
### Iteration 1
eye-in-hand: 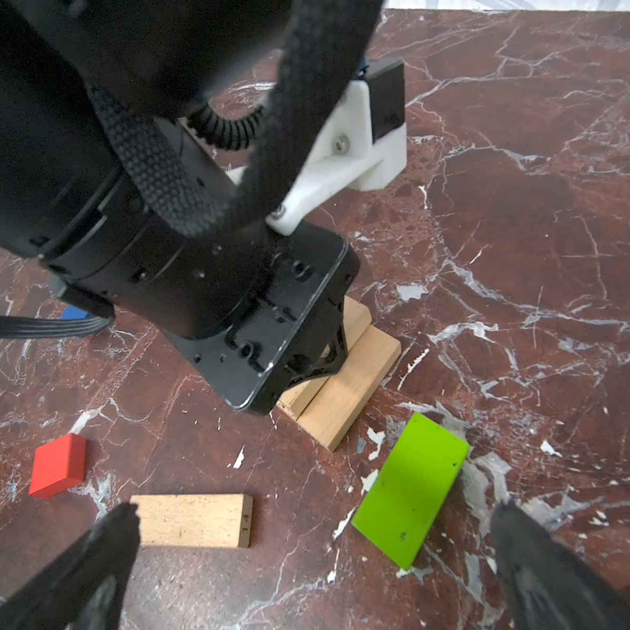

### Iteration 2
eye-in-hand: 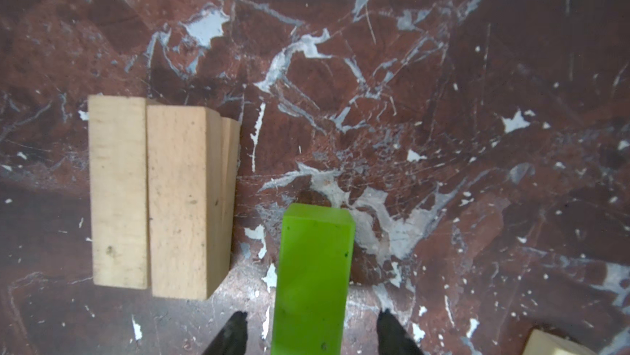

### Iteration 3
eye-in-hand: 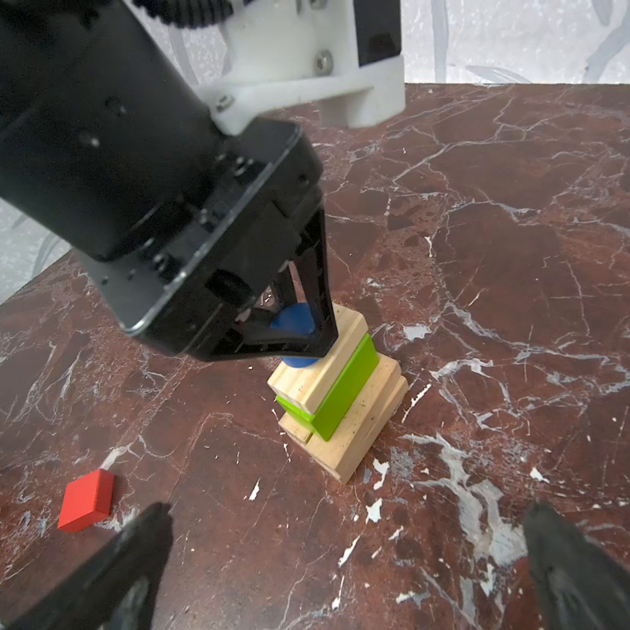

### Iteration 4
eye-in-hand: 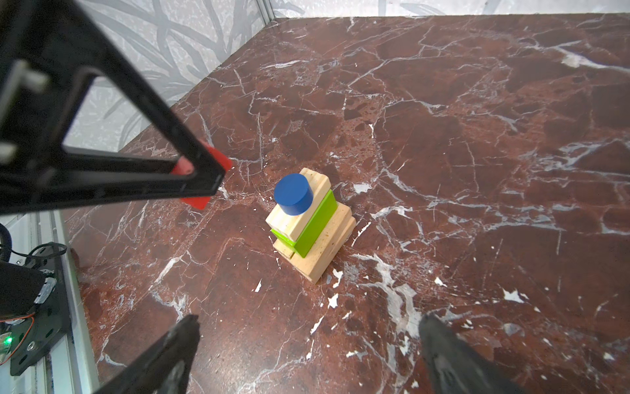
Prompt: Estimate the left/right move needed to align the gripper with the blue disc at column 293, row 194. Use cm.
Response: left: 0.8

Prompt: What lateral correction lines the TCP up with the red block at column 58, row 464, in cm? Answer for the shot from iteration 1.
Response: left: 17.0

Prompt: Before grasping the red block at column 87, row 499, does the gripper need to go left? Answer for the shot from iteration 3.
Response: yes

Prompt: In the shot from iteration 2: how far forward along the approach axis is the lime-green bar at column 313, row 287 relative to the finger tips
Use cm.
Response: 1.0

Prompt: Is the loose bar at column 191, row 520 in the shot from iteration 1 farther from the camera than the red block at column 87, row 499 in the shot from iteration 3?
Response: no

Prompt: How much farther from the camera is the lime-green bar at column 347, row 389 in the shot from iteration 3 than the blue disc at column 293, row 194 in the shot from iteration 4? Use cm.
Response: 3.7

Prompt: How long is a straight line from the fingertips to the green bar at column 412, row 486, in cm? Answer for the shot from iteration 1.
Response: 9.1

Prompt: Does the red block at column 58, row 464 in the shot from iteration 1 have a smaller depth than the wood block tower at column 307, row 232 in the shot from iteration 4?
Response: no

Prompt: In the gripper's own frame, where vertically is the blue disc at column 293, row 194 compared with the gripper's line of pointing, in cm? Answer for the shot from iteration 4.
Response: up: 1.0

